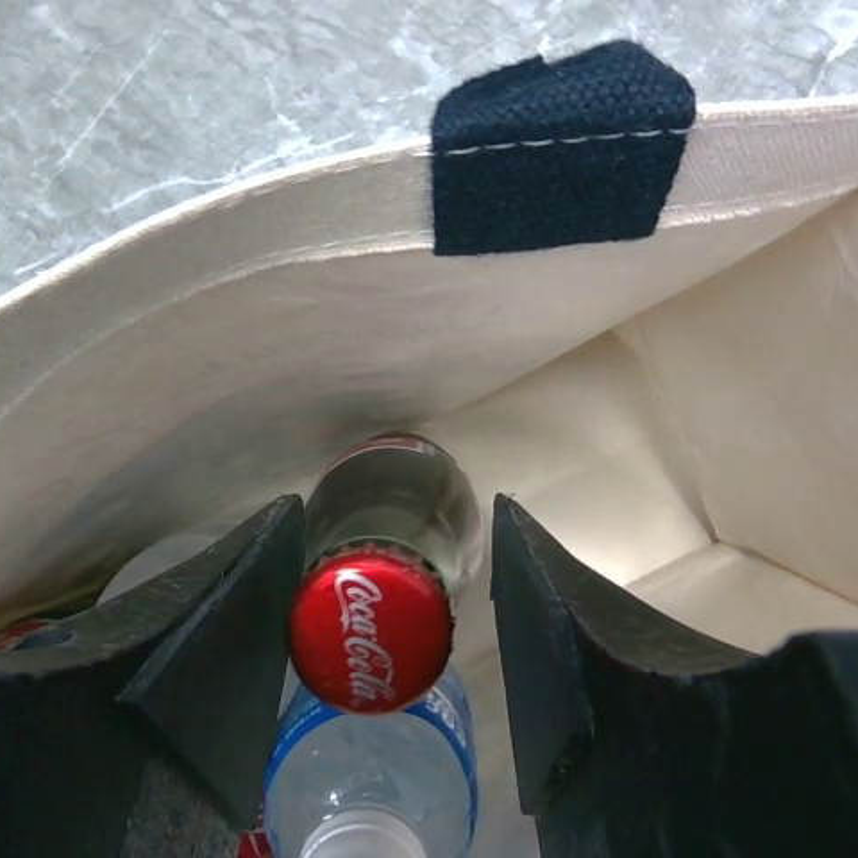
Suppose you tipped the photo onto its side so its top edge faced right. Which of the Coca-Cola bottle located at x=360, y=651 or the beverage located at x=360, y=785 would sit nearer the left edge?
=> The beverage.
Sweeping a ruler's edge bottom-to-top across the picture, which object does it meet first, the beverage located at x=360, y=785 or the Coca-Cola bottle located at x=360, y=651?
=> The beverage.
Suppose both were swapped for identical balls at the same spots. Which ball would appear tinier, the Coca-Cola bottle located at x=360, y=651 or the beverage located at x=360, y=785?
=> The beverage.
Adding atmospheric haze in post, where far objects fade toward gray, which of the Coca-Cola bottle located at x=360, y=651 or the beverage located at x=360, y=785 would fade more toward gray?
=> The beverage.
